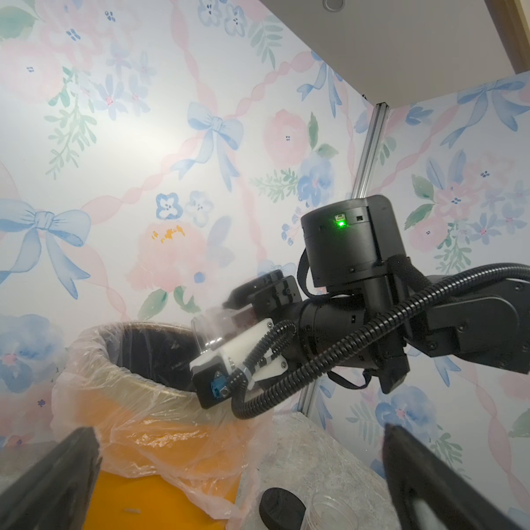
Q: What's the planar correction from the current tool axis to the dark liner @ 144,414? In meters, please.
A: 0.088 m to the left / 0.143 m down.
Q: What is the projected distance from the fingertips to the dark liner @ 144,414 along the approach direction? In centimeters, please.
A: Roughly 12.3 cm.
